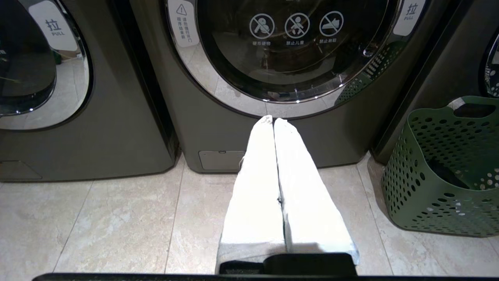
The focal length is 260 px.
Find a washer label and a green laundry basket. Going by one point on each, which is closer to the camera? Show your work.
Washer label: pixel (188, 27), depth ≈ 52.6 cm
Green laundry basket: pixel (447, 143), depth ≈ 80.4 cm
Compare the depths: 52.6 < 80.4
Answer: washer label
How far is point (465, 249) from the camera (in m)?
0.78
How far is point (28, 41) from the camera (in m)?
0.54
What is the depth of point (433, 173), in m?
0.58
